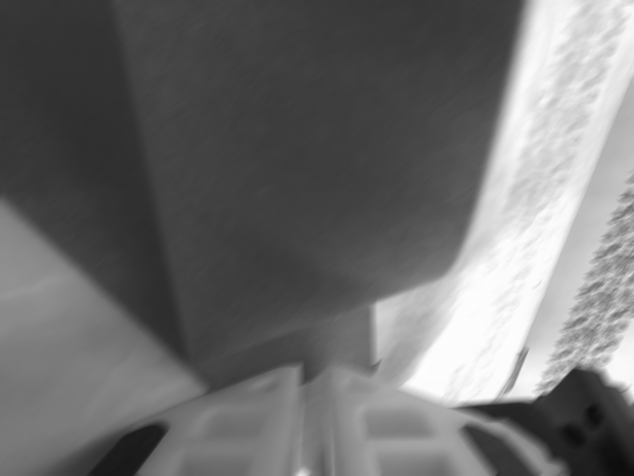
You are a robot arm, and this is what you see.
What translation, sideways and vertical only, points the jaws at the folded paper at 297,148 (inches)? 0.1 in to the left, 2.2 in up
